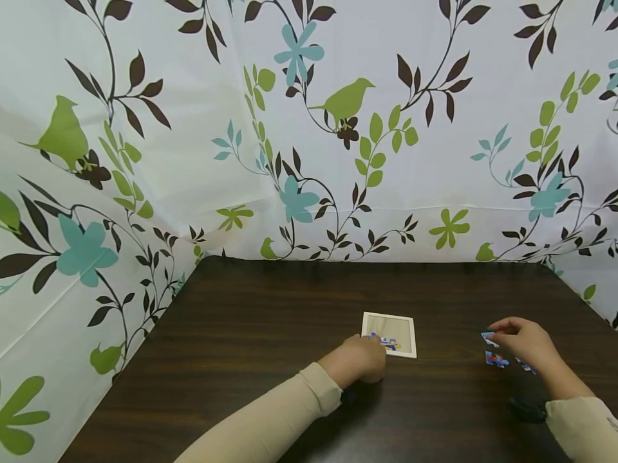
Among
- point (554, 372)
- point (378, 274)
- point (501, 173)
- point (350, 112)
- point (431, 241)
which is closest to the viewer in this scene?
point (554, 372)

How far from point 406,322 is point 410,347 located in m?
0.07

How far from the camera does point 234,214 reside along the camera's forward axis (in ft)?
2.38

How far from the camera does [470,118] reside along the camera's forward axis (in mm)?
532

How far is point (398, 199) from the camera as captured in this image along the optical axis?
0.64 metres

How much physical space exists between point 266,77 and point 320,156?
17.1cm

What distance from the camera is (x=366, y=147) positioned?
1.850 feet

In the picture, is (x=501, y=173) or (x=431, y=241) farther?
(x=431, y=241)

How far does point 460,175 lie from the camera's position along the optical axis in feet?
1.97

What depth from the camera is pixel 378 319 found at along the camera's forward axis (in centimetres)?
64.5

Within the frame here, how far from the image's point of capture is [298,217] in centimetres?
65.8

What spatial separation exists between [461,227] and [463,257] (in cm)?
12.9

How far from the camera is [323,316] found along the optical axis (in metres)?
0.66

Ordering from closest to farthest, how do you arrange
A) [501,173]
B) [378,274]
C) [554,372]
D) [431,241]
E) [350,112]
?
[554,372]
[350,112]
[501,173]
[431,241]
[378,274]

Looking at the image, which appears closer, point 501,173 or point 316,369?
point 316,369

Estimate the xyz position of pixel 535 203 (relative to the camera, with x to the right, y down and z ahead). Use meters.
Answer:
(0.510, -0.071, 0.628)

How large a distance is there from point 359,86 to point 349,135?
90mm

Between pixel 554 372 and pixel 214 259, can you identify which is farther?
pixel 214 259

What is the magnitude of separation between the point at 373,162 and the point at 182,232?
0.42 meters

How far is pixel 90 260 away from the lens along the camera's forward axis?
453mm

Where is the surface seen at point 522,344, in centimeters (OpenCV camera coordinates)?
(34.3, 20.2, 45.1)

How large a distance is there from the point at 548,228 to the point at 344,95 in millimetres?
601

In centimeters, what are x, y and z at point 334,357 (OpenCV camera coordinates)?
(3.7, 20.3, 42.5)
